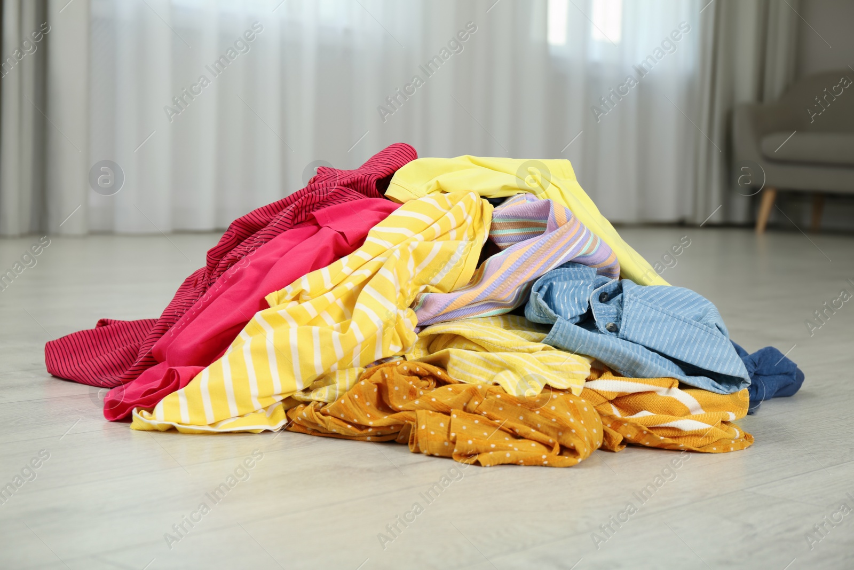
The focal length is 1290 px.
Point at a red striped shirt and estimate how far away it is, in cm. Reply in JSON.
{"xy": [239, 240], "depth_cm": 208.9}
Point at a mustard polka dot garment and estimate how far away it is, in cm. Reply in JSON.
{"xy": [456, 419], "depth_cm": 167.9}
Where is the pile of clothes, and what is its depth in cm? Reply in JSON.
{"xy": [435, 327], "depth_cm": 186.4}
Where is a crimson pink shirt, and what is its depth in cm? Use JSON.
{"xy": [245, 298], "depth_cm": 187.9}
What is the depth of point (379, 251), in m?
1.88
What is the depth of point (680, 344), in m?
1.83
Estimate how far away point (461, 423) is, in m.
1.67
